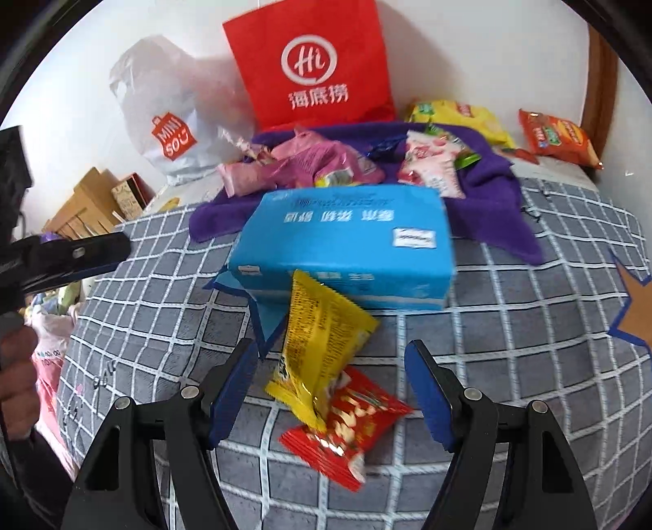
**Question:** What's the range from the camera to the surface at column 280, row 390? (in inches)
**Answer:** 4.9 inches

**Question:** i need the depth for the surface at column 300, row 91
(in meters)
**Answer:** 0.310 meters

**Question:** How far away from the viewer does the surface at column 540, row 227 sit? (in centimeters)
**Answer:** 19.4 centimeters

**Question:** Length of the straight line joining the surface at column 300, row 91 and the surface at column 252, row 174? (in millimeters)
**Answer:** 168 millimeters

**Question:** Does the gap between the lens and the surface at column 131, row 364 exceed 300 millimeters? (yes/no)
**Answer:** no

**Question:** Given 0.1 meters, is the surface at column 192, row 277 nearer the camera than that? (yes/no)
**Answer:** no

